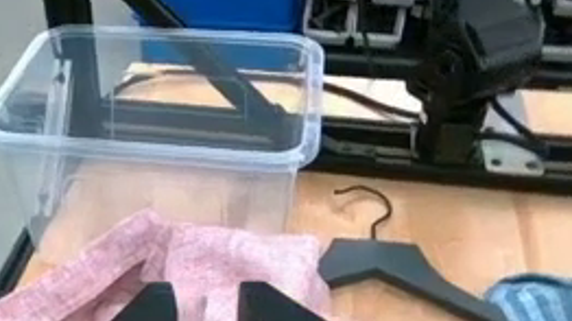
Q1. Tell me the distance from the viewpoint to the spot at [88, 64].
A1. 67.1 centimetres

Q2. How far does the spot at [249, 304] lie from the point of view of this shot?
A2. 9.7 centimetres

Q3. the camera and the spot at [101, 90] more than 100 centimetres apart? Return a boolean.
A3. false

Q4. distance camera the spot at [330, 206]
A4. 69.3 centimetres

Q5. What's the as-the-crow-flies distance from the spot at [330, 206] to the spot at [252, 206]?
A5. 15.8 centimetres

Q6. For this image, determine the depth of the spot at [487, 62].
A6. 63.5 centimetres

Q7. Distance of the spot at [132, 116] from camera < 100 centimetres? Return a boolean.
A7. true

